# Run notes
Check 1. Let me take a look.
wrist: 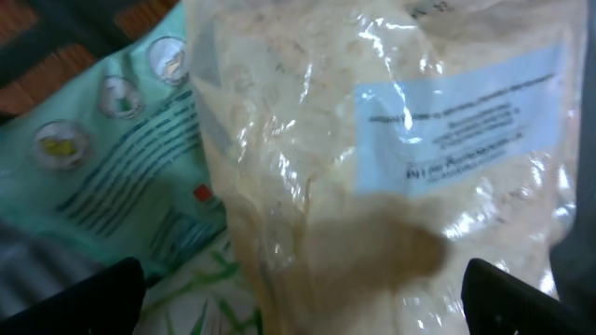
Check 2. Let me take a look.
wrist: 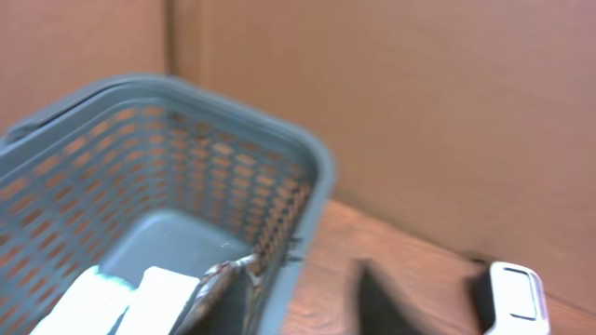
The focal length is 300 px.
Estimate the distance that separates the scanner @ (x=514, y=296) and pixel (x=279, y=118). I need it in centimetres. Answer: about 54.8 cm
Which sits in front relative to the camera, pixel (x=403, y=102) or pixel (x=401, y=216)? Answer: pixel (x=403, y=102)
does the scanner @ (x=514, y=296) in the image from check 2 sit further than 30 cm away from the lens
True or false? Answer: true
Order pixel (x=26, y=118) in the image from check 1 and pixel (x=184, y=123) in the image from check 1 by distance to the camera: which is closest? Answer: pixel (x=26, y=118) in the image from check 1
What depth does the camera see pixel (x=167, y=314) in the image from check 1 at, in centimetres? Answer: about 9.5 cm
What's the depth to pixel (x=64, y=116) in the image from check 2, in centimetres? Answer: about 30.4 cm
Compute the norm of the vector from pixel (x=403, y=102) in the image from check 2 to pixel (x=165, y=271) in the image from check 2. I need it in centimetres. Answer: about 47.5 cm
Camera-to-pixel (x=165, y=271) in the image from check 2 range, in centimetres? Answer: about 46.6 cm
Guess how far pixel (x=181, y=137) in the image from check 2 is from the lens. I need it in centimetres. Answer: about 42.2 cm
